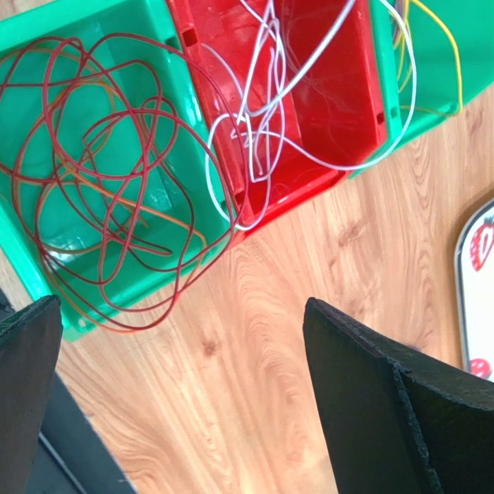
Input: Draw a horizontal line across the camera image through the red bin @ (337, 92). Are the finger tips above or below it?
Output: In the camera image, the finger tips are below the red bin @ (337, 92).
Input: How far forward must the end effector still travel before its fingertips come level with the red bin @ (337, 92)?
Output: 193 millimetres ahead.
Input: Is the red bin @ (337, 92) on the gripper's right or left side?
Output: right
